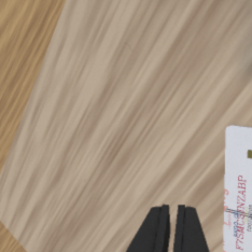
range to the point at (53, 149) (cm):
27.4
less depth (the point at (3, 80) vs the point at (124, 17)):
point at (124, 17)
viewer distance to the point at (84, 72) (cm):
23.5
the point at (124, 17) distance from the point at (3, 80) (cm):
12.7
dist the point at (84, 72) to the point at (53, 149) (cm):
7.0
